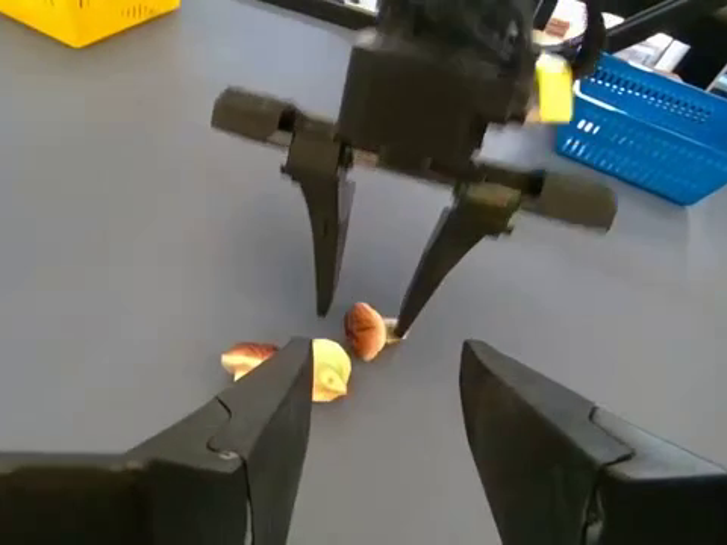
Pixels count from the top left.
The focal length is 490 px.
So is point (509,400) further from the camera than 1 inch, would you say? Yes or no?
Yes.

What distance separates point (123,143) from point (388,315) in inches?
7.9 inches.

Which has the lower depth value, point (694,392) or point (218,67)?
Point (694,392).

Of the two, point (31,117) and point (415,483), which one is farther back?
Point (31,117).

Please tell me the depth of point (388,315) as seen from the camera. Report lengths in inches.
10.7 inches.

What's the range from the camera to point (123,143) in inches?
12.0 inches.

